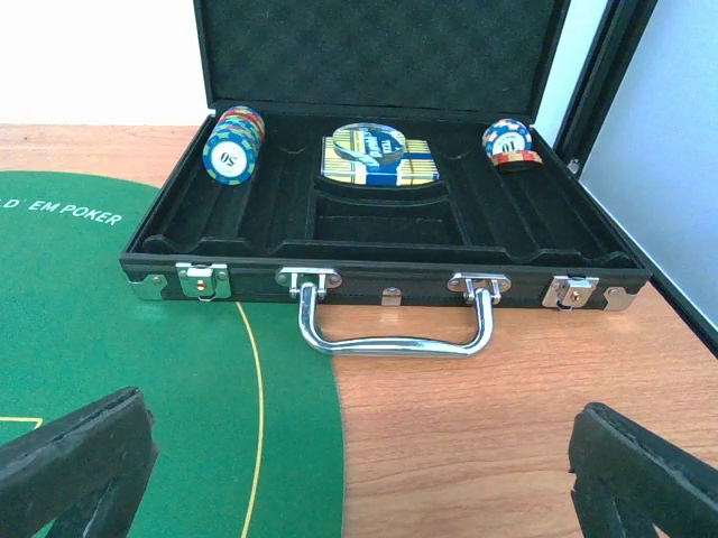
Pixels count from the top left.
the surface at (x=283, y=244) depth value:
238 millimetres.
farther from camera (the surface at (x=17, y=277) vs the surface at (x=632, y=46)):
The surface at (x=632, y=46).
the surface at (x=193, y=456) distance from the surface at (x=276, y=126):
279 millimetres.
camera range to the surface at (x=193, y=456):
186 millimetres.
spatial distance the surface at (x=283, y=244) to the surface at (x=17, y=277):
167 millimetres.
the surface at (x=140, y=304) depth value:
252 millimetres.
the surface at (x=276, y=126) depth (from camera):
378 millimetres.
